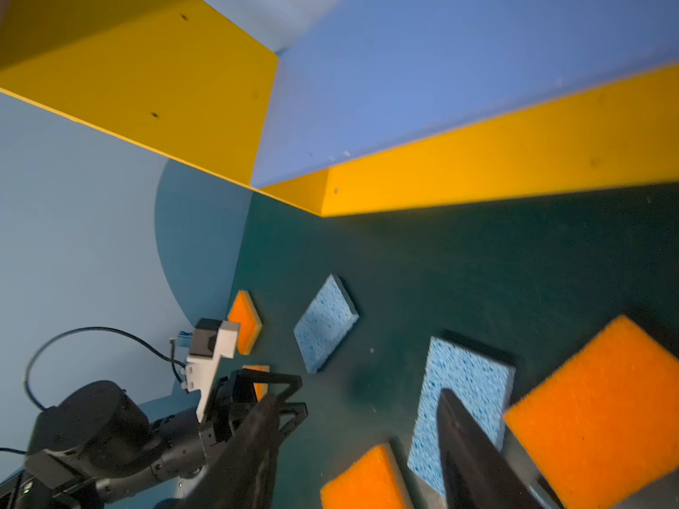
<question>Which of the two gets the larger horizontal pixel coordinate, the light blue sponge at (329, 316) or the orange sponge at (624, 416)?
A: the light blue sponge
B: the orange sponge</question>
<answer>B</answer>
<question>Does nudging the orange sponge at (624, 416) on its right side, as the camera sees it, move it closer or farther, relative to the light blue sponge at (329, 316)?
A: closer
B: farther</question>
<answer>A</answer>
